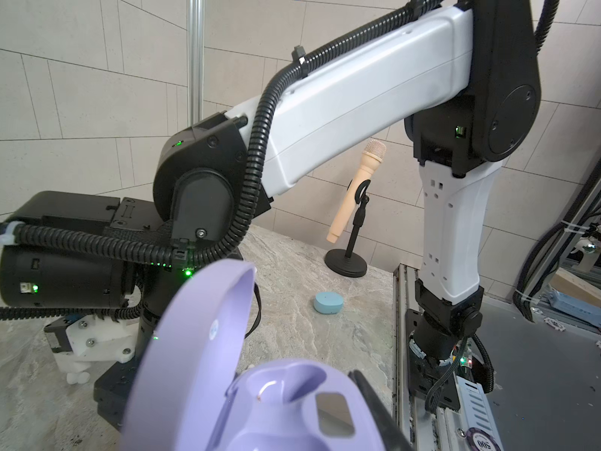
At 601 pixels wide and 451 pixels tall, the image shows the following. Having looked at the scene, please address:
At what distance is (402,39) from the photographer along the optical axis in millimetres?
177

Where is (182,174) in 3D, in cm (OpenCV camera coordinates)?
(-7.0, -2.7, 14.9)

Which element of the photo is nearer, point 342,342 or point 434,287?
point 434,287

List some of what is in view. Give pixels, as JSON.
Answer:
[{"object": "open lilac plastic charging case", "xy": [200, 343]}]

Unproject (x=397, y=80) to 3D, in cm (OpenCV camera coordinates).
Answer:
(6.8, -9.4, 18.4)

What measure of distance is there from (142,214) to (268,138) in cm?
10.6

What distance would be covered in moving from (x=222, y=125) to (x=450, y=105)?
0.641 feet

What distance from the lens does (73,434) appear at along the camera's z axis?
0.251m

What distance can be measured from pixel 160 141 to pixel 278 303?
1.906ft

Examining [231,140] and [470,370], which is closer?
[231,140]

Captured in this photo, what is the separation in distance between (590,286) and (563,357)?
1.373ft

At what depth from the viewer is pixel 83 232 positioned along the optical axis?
154mm

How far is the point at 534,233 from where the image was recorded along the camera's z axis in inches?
24.60

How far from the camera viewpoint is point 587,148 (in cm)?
55.5

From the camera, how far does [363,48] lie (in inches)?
7.23

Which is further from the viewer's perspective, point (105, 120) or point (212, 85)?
point (212, 85)

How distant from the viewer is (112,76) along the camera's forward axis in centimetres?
58.1

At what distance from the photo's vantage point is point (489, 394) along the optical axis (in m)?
0.397
